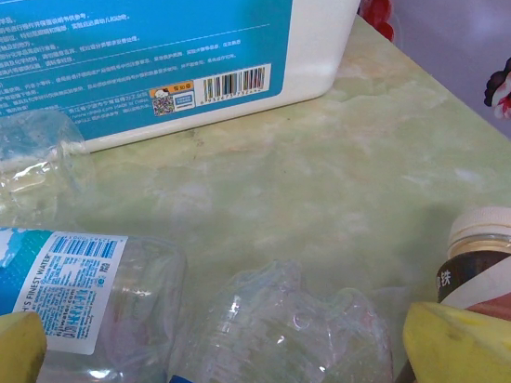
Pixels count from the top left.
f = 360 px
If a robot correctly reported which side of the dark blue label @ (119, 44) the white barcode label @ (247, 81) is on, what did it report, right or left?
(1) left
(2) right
2
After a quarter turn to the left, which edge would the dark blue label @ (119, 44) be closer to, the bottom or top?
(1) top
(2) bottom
2
